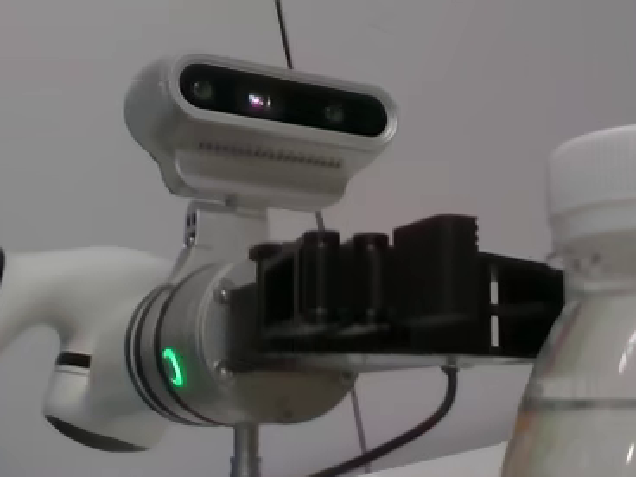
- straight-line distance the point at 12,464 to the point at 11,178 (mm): 203
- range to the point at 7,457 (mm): 758
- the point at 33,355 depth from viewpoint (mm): 748
